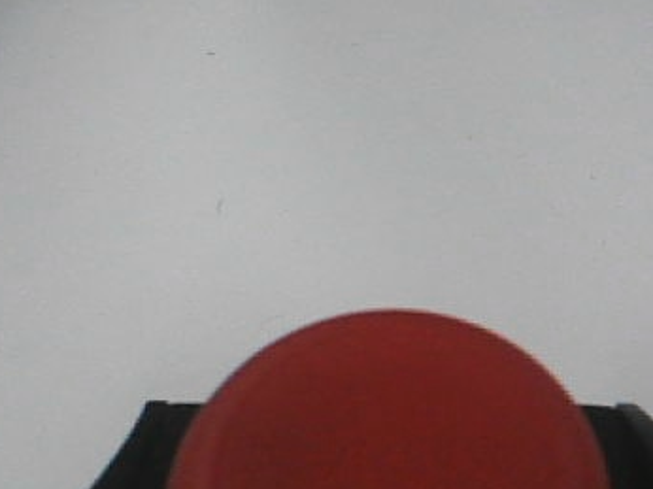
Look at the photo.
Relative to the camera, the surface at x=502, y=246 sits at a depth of 18.7 cm.
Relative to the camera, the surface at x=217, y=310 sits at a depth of 18.8 cm.
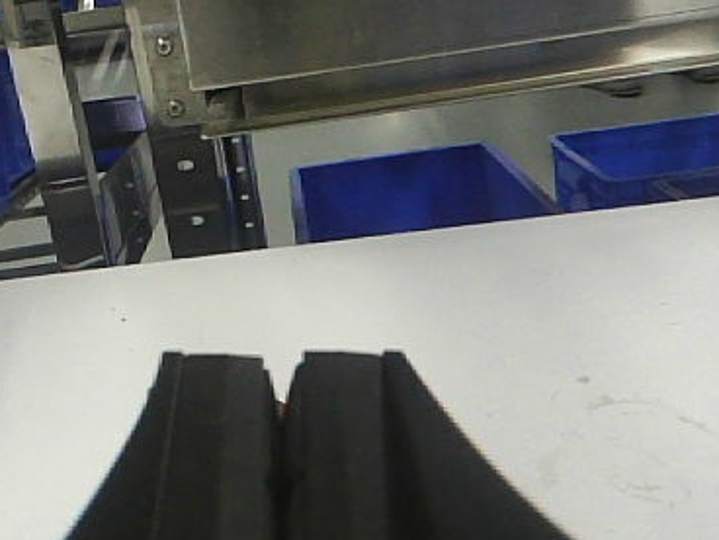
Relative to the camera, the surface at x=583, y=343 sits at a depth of 49.6 cm.
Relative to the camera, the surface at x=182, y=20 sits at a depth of 57.1 cm.
